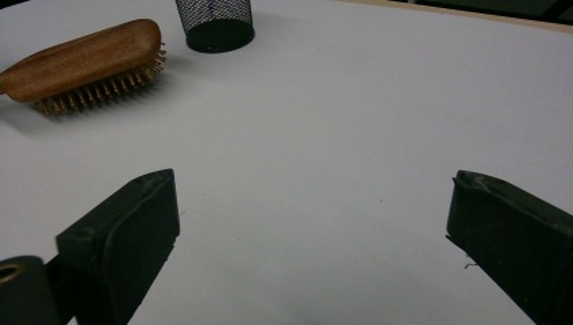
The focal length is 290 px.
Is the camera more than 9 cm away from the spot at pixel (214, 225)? yes
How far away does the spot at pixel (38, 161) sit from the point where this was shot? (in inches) 8.7 in
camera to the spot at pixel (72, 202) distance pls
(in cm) 19.3 cm
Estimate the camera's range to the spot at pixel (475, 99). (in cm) 24.9 cm
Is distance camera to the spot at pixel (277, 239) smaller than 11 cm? no
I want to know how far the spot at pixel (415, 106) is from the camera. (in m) 0.246 m
